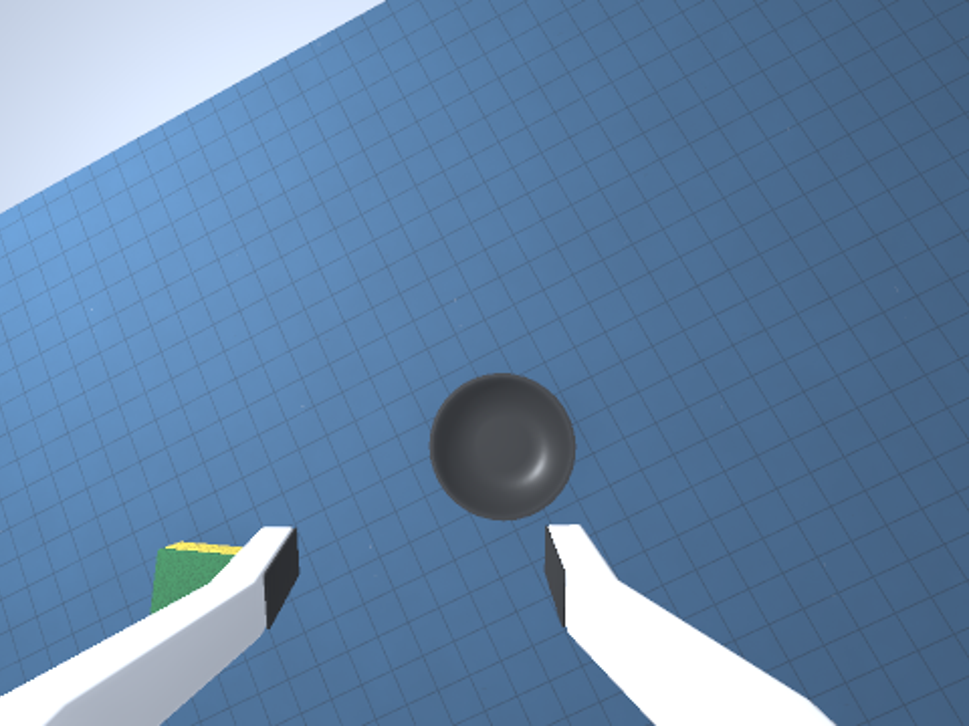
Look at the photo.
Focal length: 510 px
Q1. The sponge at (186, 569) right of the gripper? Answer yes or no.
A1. no

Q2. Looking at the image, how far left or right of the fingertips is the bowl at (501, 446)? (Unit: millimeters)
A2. right by 53 millimeters

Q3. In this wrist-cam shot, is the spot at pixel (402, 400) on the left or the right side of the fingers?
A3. left

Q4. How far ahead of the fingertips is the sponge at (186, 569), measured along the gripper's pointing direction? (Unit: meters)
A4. 0.292 meters

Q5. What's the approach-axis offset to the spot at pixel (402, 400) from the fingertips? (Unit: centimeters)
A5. 34.2 centimeters

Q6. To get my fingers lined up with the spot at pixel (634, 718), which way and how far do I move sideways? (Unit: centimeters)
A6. right by 16.1 centimeters

